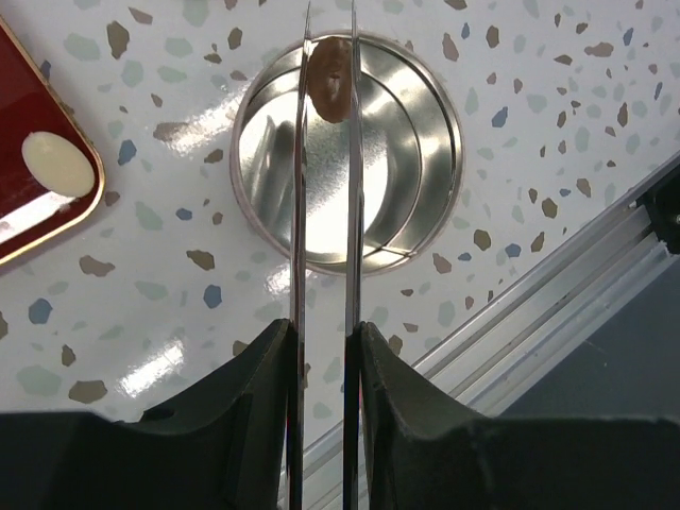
Operator: The surface at (651, 118) or the surface at (90, 363), which one's closer?
Robot: the surface at (90, 363)
Operator: I want to know how far the surface at (592, 160) is from the camera. No need to be exact.
Robot: 0.36 m
Operator: The surface at (264, 159) vs the surface at (472, 254): is the first one nearer the camera?
Robot: yes
Operator: Is the surface at (445, 367) nearer than 0.2 m to the camera or not?
Robot: no
Operator: What is the depth value of the surface at (536, 104)? No need to be exact.
Robot: 0.33 m
Operator: Straight-line distance, the surface at (536, 104) to the surface at (264, 159)? No need to be exact.
Robot: 0.23 m
